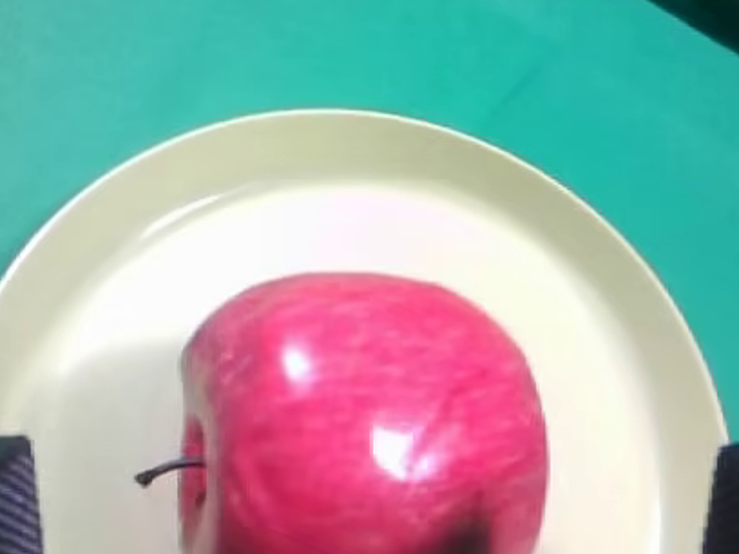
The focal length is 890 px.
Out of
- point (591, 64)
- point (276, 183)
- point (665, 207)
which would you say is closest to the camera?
point (276, 183)

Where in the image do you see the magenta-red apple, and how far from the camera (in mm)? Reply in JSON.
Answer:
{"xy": [366, 453], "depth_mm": 133}

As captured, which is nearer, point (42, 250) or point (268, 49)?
point (42, 250)

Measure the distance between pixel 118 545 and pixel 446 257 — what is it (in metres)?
0.117

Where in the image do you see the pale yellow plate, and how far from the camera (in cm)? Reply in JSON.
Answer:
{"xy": [614, 303], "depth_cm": 25.3}

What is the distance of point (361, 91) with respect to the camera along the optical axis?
29.7cm

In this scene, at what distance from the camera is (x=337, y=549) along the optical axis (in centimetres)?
13.0

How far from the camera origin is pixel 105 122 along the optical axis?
0.274 m

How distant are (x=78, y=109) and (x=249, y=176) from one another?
61mm

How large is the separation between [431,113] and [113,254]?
11.6cm

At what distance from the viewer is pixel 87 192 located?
23.4 cm

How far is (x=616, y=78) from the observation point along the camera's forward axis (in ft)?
1.042

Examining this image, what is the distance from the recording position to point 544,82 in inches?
12.27

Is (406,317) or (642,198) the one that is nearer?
(406,317)

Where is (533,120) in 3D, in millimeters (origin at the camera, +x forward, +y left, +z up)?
(301, -55, 53)

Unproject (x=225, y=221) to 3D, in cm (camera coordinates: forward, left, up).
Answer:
(25.5, 4.1, 1.6)

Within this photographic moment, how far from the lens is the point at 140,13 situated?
300mm

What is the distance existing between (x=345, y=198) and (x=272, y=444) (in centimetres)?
14.0

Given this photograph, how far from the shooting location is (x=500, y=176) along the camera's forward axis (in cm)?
26.7
